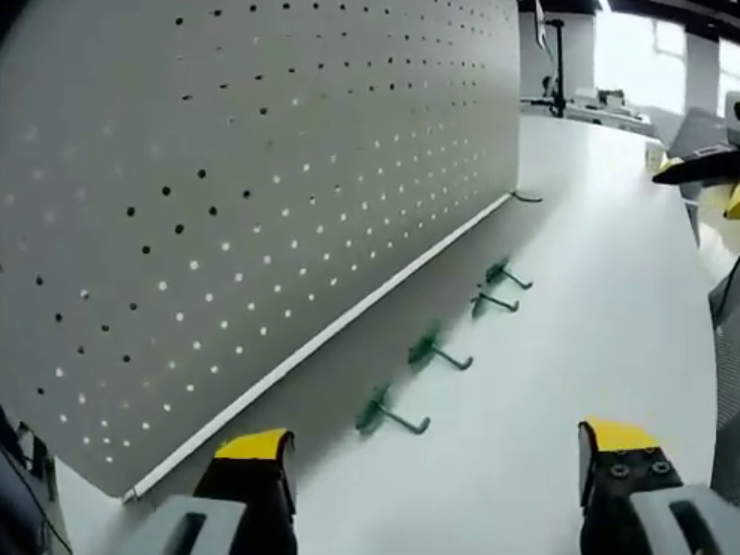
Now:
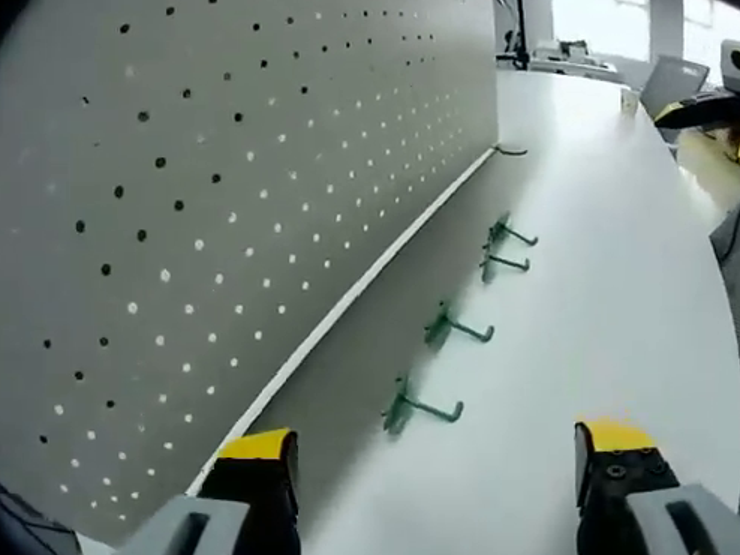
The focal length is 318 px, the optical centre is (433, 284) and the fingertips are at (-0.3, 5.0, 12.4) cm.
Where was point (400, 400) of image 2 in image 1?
[374, 408]
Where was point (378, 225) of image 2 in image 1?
[385, 255]
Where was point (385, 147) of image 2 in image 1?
[399, 184]
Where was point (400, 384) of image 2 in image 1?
[376, 393]
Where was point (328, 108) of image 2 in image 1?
[349, 144]
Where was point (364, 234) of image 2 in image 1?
[371, 261]
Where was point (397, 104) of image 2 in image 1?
[414, 145]
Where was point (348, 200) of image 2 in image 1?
[359, 228]
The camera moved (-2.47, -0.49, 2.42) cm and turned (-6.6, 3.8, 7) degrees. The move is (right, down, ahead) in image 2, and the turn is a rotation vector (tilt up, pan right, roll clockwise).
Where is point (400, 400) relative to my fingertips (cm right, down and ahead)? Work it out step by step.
Same point in image 1: (374, 408)
Lens distortion: small
With the camera's turn undone = (374, 408) rotated by (6.6, -3.8, -7) degrees = (368, 376)
Parallax in x = 368 - 400 = -32 px
Pixels from centre = 368 - 433 = -65 px
Depth = (focal length * move right - pixels from centre * move ahead) / parallax = (318 * (-2.47) - (-65) * 2.42) / (-32) = (-785.46 - (-157.3)) / (-32) = -628.16 / (-32) = 19.6 cm
Right of the camera ~ -2.2 cm
Down from the camera ~ 7.6 cm
From the fingertips = (right, down, depth) - fingertips = (-2.2, 7.6, 19.6) - (-0.3, 5.0, 12.4) = (-1.9, 2.6, 7.2) cm
Would the fingertips close on that exact spot? no
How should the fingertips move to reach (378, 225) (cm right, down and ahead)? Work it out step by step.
Same point in image 1: (385, 255)
Lens distortion: small
With the camera's turn undone = (385, 255) rotated by (6.6, -3.8, -7) degrees = (357, 225)
Parallax in x = 357 - 378 = -21 px
Pixels from centre = 357 - 433 = -76 px
Depth = (focal length * move right - pixels from centre * move ahead) / parallax = (318 * (-2.47) - (-76) * 2.42) / (-21) = (-785.46 - (-183.92)) / (-21) = -601.54 / (-21) = 28.6 cm
Right of the camera ~ -5.1 cm
Down from the camera ~ -5.4 cm
From the fingertips = (right, down, depth) - fingertips = (-5.1, -5.4, 28.6) - (-0.3, 5.0, 12.4) = (-4.8, -10.4, 16.2) cm
Would the fingertips close on that exact spot? no
